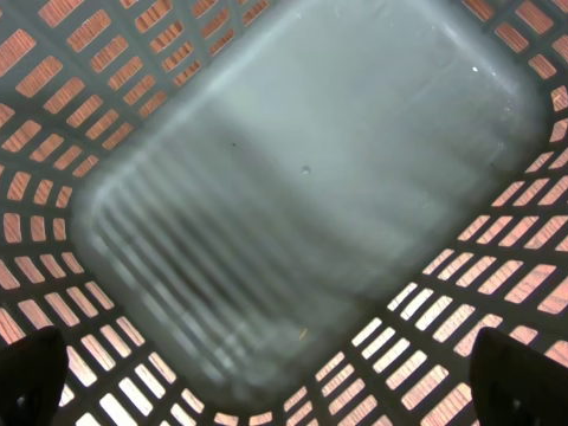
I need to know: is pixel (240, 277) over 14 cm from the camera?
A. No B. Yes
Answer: B
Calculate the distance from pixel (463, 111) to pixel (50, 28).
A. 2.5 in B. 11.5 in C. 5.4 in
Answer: B
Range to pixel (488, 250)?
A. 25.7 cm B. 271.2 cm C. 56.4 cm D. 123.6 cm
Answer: A
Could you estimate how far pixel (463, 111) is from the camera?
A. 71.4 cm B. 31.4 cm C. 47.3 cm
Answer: B
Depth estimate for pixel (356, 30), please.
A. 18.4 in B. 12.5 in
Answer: B
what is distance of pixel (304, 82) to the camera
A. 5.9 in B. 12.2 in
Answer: B
